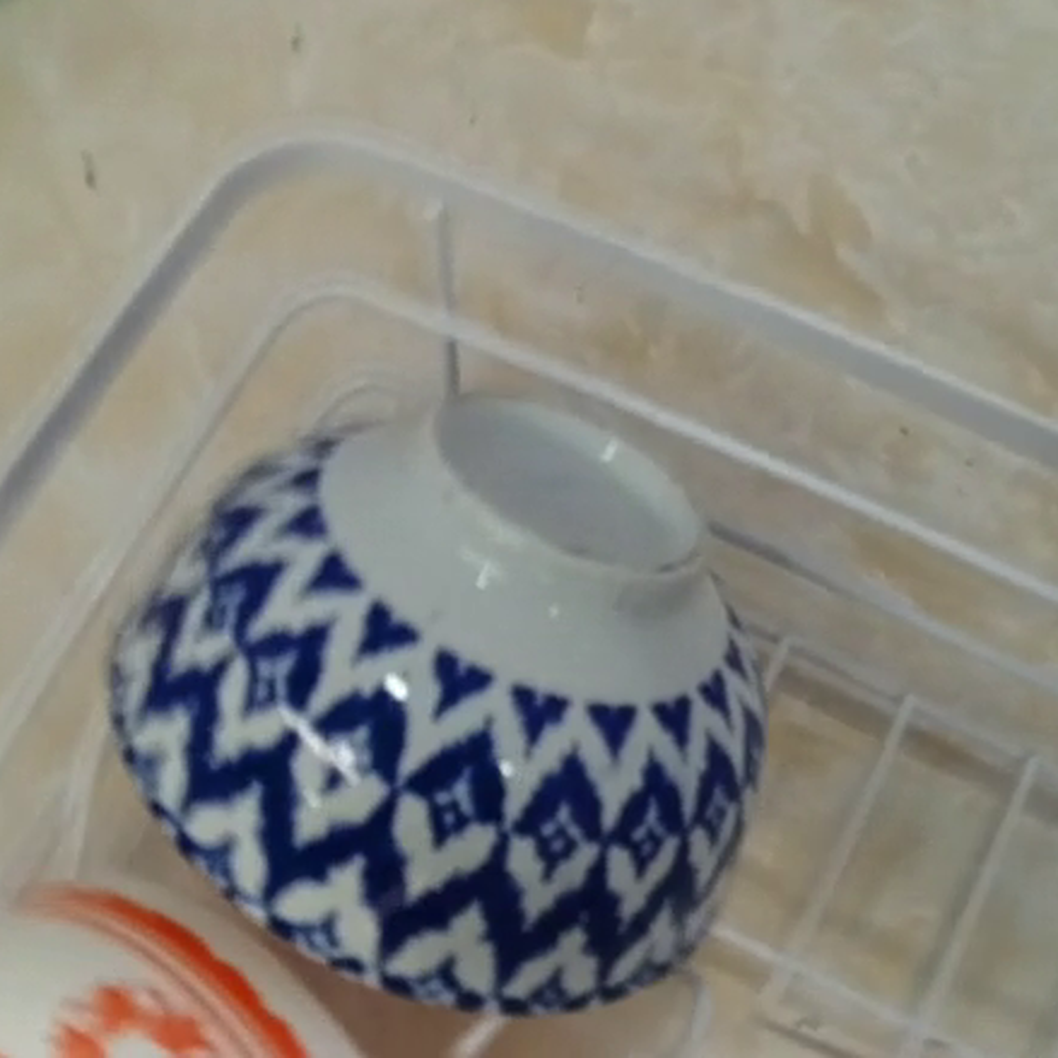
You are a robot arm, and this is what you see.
### Tell me how wide the blue zigzag bowl is. (Unit: centimeters) Just the number.
9.8

### Ranking the blue zigzag bowl and the dish rack by distance from the camera, which comes out farther?
dish rack

### Roughly how far is the dish rack at (1011, 827) from the blue zigzag bowl at (442, 709) in the actual scene in centimeters? Just the number.
16.7

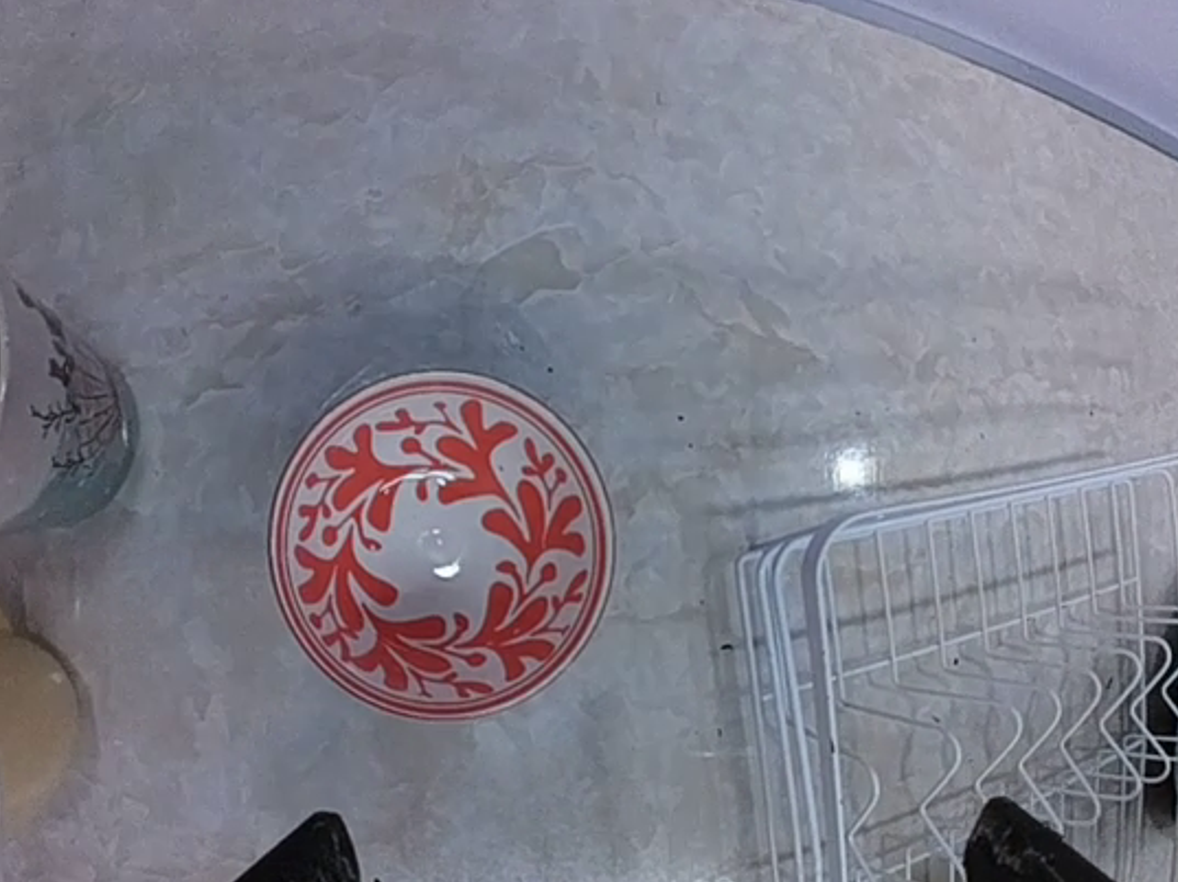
### Tell me how wide the red patterned bowl at (442, 536) is. (Unit: centimeters) Just the number.
11.4

### Ranking the dish rack and the mug at (42, 415) by distance from the camera, which comes out farther?
dish rack

### Roughly how far is the mug at (42, 415) from the dish rack at (964, 650) in the actual scene in centimeters? Just the number.
41.7

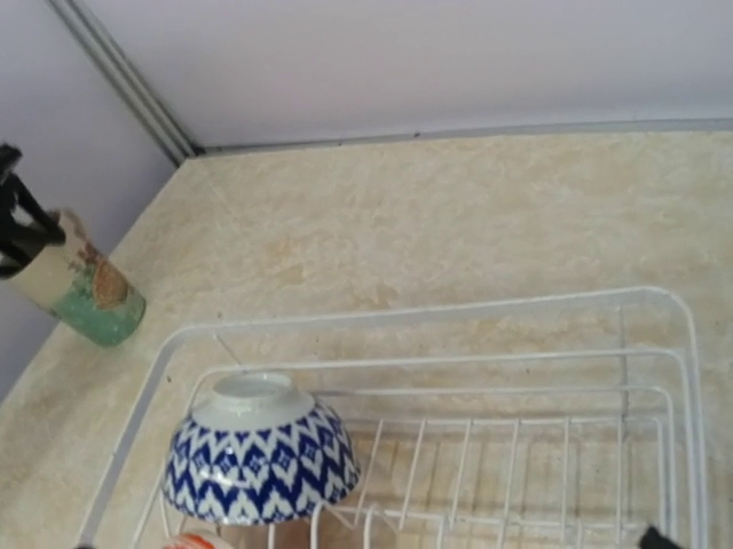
### Tell me how wide the bowl at (260, 452) is. (Unit: centimeters) Just the number.
10.1

### Ranking the bowl at (260, 452) and the dish rack by distance from the camera, which comes out farther?
dish rack

### Roughly how far is the bowl at (260, 452) from the dish rack at (535, 422) in the actual scene in centimeters? Just the number.
17.2

